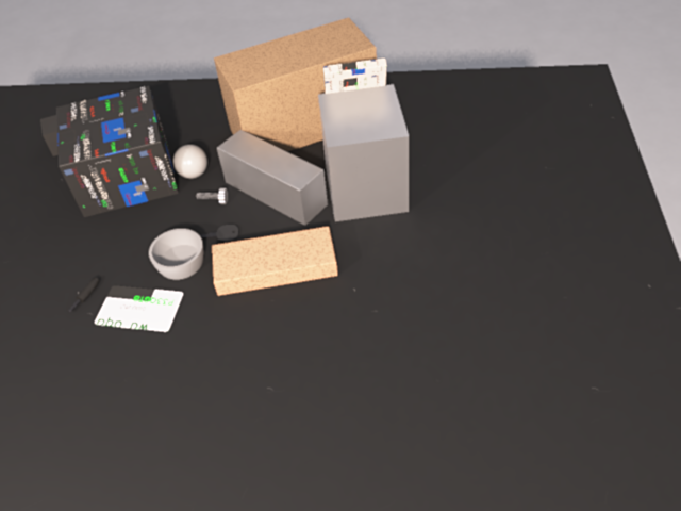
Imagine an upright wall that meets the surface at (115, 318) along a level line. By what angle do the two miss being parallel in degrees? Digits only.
90
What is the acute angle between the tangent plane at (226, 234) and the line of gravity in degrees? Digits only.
88
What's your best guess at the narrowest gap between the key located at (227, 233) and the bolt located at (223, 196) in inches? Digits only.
1.4
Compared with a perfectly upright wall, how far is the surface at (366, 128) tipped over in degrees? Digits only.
90
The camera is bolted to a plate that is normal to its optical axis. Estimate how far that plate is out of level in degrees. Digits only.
41
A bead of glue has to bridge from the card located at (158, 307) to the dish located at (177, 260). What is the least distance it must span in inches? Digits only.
0.7
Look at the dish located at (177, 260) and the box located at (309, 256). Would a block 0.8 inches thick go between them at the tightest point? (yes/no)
No
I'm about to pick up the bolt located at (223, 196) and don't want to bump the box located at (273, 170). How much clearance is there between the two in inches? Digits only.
0.6
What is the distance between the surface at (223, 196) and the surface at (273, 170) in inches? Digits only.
3.2
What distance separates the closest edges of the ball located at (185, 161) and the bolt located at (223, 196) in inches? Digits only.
1.2
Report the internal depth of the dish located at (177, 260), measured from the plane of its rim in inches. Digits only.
0.8
